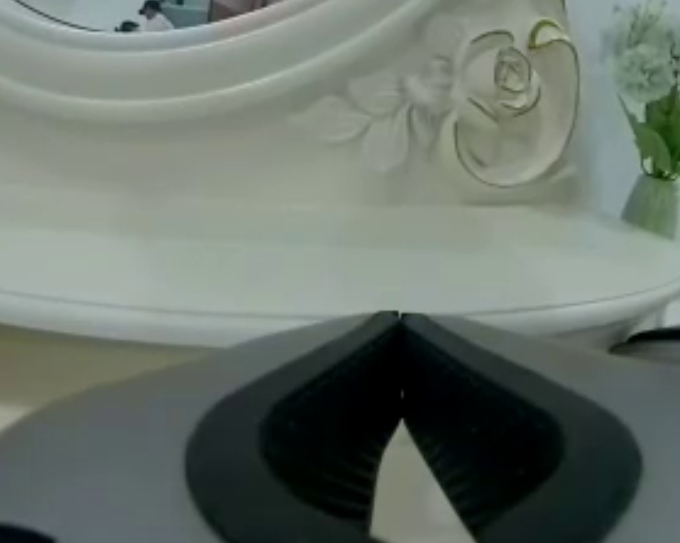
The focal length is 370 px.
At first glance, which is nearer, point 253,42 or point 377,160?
point 253,42

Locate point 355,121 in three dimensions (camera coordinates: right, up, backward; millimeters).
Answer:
(8, 93, -219)

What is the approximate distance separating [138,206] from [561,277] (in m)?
0.234

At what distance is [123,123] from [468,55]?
0.714 feet

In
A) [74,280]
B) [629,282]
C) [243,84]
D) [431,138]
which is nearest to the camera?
[74,280]

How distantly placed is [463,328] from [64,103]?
0.740ft

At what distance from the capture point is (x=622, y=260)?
0.185 m

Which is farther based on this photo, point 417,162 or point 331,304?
point 417,162

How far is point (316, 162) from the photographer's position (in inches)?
9.01

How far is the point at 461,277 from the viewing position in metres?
0.167

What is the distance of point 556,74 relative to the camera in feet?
0.731

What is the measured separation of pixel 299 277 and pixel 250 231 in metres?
0.055

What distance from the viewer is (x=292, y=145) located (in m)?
0.220

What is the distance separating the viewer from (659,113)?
20.9cm

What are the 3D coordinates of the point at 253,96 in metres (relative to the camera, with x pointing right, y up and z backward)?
(-0.052, 0.094, -0.191)

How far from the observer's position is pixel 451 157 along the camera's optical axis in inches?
9.37

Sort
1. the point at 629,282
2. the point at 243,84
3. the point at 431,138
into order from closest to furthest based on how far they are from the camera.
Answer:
the point at 629,282
the point at 243,84
the point at 431,138

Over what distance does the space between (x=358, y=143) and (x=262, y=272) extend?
0.368 feet

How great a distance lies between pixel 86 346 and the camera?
208 mm

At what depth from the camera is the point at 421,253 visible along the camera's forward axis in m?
0.189

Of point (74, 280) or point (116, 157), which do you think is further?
point (116, 157)

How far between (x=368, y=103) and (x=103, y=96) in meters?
0.156

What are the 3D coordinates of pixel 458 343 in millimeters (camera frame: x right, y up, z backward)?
(29, -19, -95)
